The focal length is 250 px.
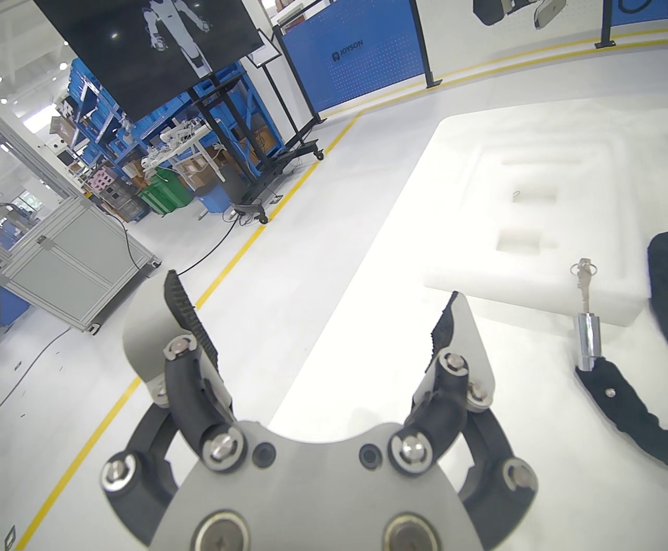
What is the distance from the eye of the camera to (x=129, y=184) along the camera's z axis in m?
4.43

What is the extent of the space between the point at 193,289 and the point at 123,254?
1.08 m

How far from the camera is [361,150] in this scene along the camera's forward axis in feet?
7.32

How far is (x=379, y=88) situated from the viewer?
280.8cm

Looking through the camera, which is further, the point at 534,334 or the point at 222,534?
the point at 534,334

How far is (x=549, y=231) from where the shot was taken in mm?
268

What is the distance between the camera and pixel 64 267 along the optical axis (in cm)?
200.2

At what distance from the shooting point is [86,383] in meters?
1.68

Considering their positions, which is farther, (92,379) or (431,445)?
(92,379)

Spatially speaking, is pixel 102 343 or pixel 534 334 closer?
pixel 534 334

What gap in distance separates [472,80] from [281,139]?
2061 millimetres

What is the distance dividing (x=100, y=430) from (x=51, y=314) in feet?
4.29

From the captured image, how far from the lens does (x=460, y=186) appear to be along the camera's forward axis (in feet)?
1.21

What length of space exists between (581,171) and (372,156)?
1.97 meters

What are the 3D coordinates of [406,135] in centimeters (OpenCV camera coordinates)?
(72.6, -120.5, 203.9)

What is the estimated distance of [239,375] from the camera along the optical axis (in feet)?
3.78

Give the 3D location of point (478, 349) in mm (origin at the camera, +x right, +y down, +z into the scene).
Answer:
(57, 25, 88)
